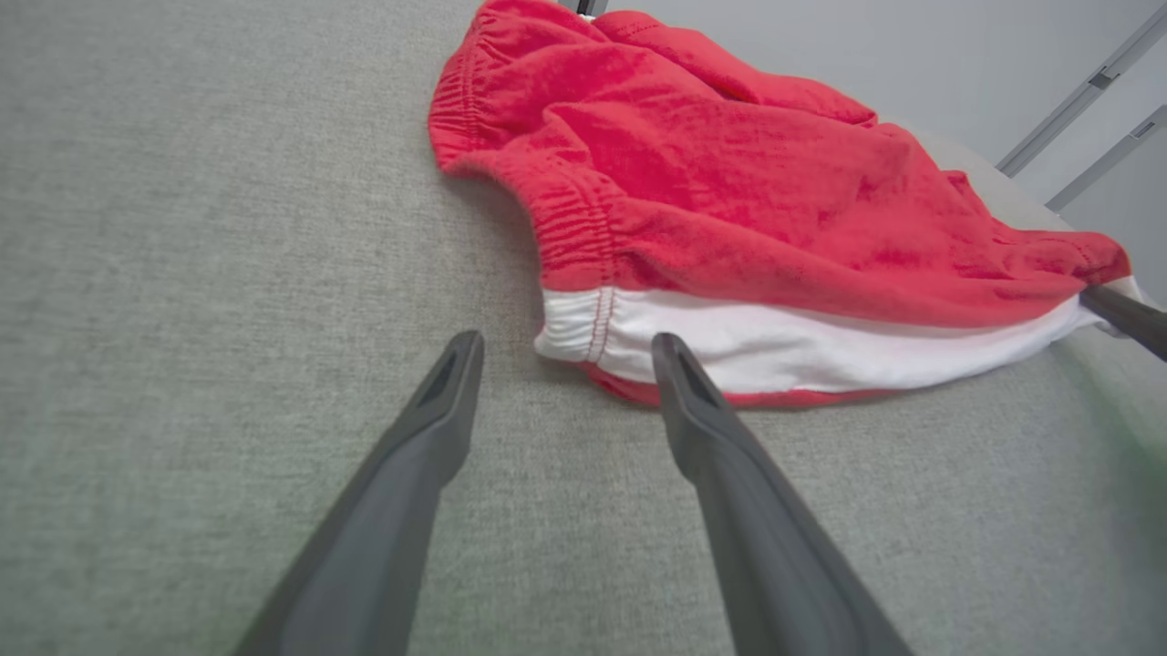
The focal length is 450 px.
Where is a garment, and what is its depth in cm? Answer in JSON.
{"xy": [743, 148], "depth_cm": 16.2}
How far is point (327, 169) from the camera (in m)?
0.146
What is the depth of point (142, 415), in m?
0.092
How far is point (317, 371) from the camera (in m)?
0.108
